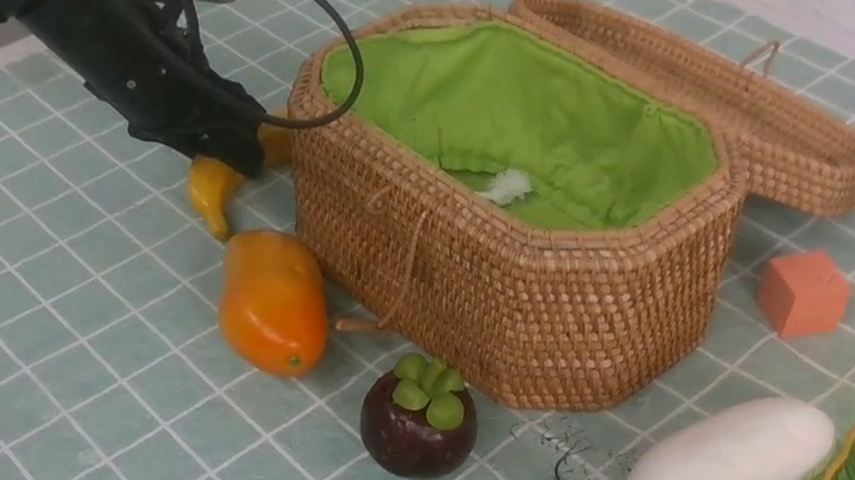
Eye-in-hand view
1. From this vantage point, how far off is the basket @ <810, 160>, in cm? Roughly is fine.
66 centimeters.
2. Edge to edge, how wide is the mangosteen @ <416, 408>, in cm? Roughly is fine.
6 centimeters.
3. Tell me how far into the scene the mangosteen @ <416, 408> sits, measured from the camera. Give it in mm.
573 millimeters.
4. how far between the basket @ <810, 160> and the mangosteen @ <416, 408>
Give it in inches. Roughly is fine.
12 inches.
